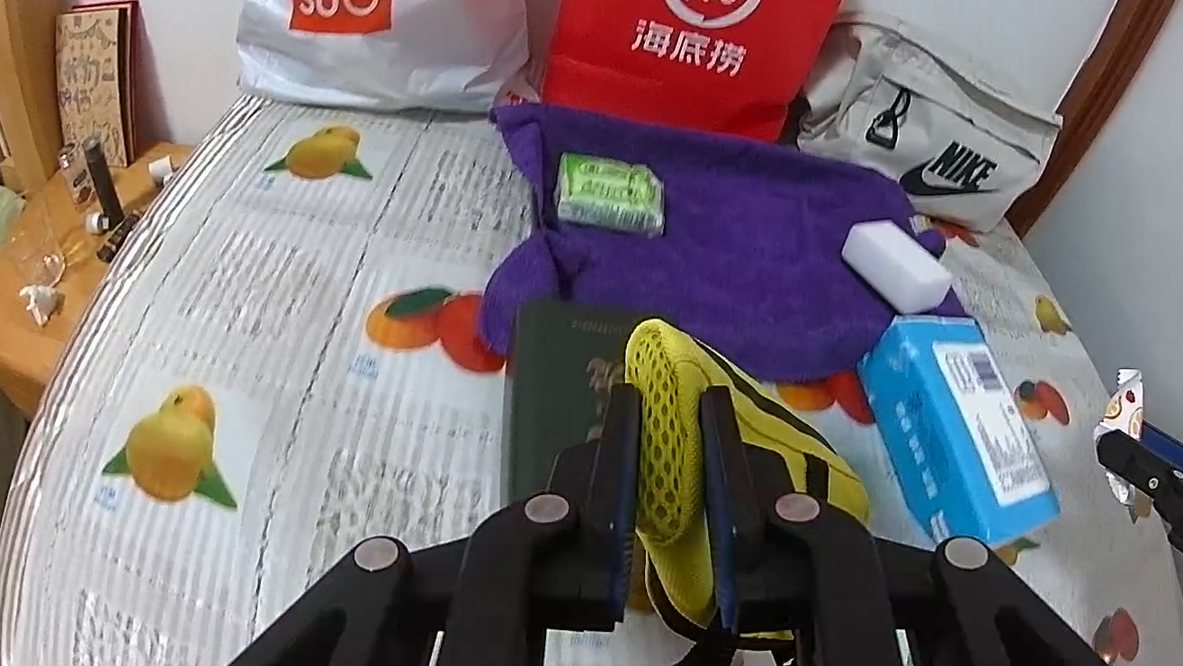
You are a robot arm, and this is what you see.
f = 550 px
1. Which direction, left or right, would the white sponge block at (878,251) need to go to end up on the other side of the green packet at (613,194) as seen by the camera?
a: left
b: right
a
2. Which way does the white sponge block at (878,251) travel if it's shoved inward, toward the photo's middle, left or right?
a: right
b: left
b
